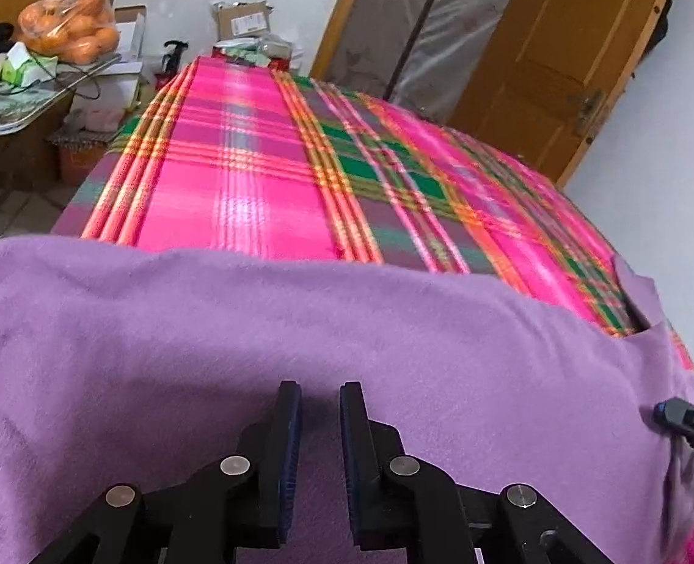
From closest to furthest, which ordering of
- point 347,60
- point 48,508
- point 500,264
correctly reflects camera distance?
point 48,508 → point 500,264 → point 347,60

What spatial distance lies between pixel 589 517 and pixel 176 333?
21.2 cm

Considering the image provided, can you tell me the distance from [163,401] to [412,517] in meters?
0.083

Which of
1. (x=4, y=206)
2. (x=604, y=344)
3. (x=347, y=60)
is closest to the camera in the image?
(x=604, y=344)

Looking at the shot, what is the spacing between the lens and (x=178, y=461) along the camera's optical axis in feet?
0.315

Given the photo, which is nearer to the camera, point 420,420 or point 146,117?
point 420,420

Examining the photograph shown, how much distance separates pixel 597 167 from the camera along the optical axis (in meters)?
1.144

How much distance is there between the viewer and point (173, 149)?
23.7 centimetres

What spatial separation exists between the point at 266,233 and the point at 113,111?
1.309 m

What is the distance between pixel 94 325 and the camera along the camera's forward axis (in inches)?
4.31

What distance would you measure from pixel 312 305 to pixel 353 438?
75 mm

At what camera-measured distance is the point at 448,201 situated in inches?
13.60

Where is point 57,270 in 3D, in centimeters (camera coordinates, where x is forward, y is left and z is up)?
(11.4, 11.2, 0.6)

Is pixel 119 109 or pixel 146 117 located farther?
pixel 119 109

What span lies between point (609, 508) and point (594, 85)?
1260mm

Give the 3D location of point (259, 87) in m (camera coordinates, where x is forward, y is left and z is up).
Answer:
(0.415, 0.105, 0.243)

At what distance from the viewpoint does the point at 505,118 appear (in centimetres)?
138.0

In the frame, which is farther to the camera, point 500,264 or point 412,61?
point 412,61

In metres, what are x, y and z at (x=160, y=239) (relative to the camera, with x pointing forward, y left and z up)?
(0.172, 0.093, 0.022)

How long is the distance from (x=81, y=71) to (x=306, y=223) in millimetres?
831

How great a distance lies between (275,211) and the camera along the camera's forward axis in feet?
0.744

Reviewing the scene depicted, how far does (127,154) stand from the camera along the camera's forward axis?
21.4 centimetres

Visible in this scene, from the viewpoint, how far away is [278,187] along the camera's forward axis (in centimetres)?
24.9
